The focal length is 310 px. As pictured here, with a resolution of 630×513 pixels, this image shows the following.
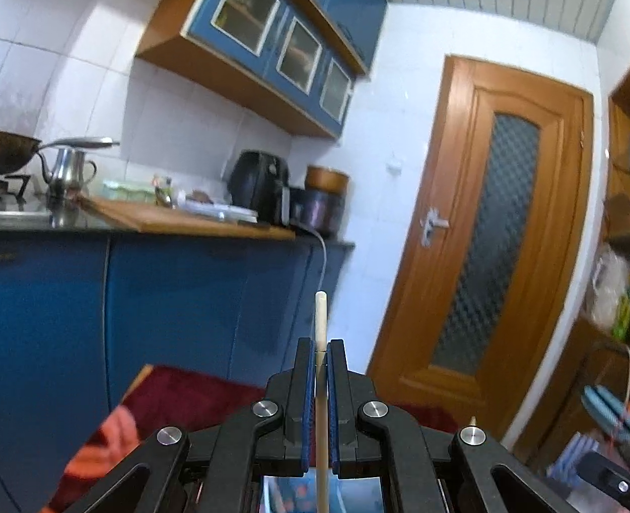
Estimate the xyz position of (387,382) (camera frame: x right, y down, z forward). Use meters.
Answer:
(0.362, 0.636, 1.454)

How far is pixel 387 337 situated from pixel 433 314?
0.831 feet

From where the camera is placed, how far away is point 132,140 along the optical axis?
933 millimetres

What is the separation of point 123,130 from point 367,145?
118.8 cm

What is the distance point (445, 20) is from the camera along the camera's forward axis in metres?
1.33

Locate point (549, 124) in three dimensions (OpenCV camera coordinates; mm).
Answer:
(1146, -663, 1109)

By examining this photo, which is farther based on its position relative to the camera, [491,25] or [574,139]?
[491,25]

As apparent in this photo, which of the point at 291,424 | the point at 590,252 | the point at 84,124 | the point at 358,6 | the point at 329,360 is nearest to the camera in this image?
the point at 291,424

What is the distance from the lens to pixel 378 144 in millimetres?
1550

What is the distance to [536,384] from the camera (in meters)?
1.15

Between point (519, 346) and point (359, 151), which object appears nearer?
point (519, 346)

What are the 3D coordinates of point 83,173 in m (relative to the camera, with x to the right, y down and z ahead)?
(-0.739, -0.270, 0.764)

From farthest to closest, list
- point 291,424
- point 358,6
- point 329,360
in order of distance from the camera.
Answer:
point 358,6 → point 329,360 → point 291,424

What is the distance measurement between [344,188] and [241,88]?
0.69 meters

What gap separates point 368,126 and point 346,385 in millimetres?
1680

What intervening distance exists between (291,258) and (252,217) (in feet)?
0.75

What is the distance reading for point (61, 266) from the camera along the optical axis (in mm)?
431

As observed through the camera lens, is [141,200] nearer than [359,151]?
Yes

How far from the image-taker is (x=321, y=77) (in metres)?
1.29

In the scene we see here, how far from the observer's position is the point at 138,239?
0.58 m

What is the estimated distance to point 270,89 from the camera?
1.06m

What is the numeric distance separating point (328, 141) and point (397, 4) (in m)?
1.08

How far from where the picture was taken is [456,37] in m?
1.31
